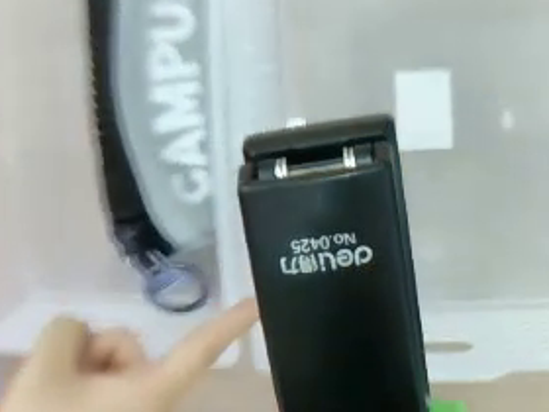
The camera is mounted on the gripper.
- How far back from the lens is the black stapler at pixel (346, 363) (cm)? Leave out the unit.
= 13.5
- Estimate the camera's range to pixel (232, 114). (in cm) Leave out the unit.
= 44.3
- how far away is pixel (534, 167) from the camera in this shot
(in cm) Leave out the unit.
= 43.4
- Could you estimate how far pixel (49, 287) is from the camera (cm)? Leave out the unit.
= 50.7
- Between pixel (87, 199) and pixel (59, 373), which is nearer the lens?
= pixel (59, 373)
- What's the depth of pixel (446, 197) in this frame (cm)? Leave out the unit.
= 45.2
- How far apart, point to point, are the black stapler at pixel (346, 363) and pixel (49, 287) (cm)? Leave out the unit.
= 41.5
